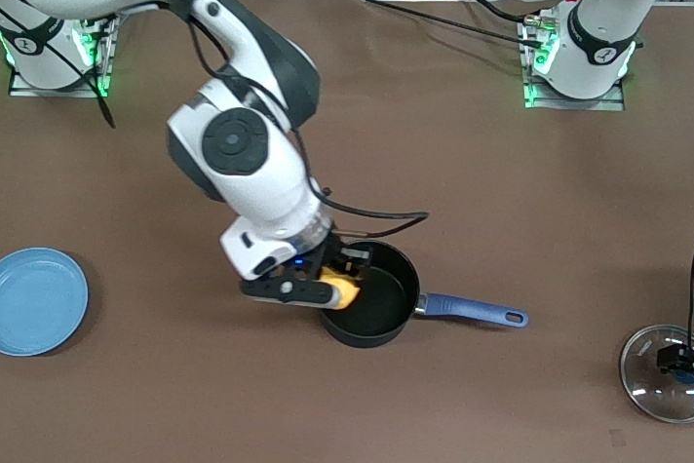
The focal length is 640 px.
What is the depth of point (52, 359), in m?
1.08
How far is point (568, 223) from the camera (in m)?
1.17
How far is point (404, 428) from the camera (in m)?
1.05
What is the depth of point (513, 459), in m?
1.03
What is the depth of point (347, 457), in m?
1.03
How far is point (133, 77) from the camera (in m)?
1.27
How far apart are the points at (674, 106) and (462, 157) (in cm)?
43.9
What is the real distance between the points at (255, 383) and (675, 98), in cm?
99.5
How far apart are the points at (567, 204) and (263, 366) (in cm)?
63.5
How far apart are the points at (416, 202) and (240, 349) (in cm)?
42.7
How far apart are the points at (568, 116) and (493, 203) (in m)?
0.25
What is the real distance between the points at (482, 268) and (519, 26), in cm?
54.6
